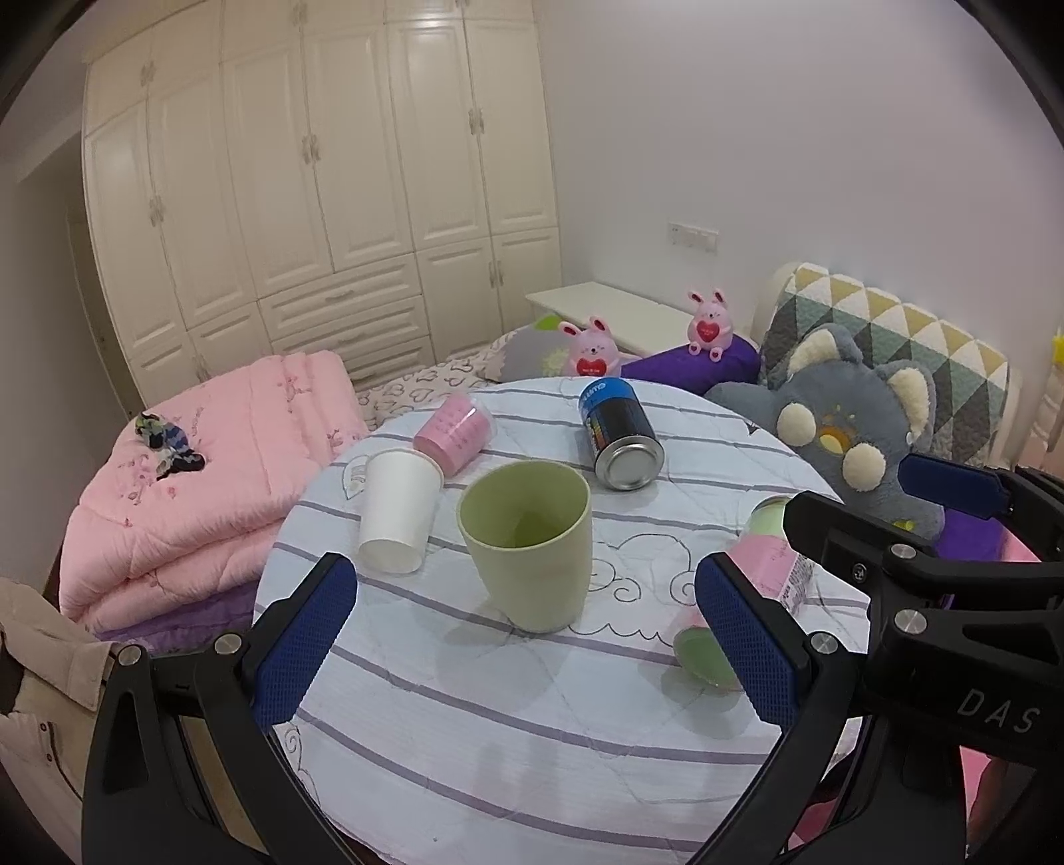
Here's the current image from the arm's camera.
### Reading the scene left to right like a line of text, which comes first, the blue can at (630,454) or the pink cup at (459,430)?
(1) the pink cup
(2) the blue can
(1)

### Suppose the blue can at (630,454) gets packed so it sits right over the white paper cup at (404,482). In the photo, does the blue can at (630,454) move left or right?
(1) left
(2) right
(1)

